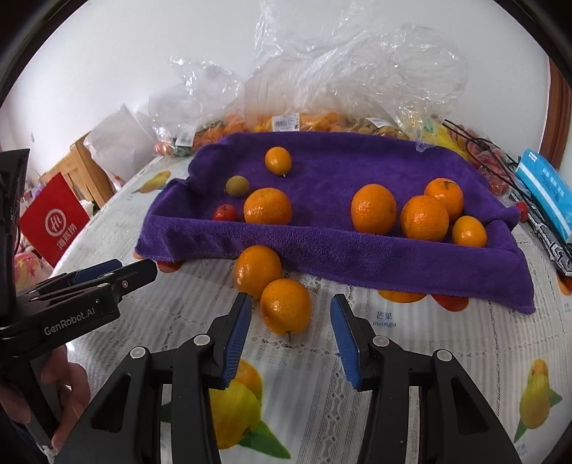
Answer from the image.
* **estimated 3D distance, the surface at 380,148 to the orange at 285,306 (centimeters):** 25.4
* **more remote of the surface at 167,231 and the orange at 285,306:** surface at 167,231
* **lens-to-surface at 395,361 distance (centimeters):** 6.4
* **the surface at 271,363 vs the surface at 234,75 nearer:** surface at 271,363
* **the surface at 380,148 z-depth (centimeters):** 26.6
